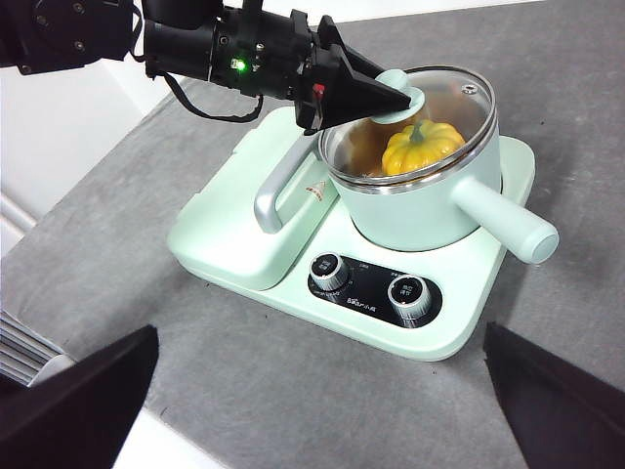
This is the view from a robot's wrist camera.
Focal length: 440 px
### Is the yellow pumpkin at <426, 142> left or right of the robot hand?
Right.

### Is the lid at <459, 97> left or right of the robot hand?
Right.

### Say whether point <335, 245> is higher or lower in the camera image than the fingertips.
Higher.

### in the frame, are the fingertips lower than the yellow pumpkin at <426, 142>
Yes.

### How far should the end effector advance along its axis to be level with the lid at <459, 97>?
31 cm.

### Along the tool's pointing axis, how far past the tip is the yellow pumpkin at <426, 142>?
32 cm.

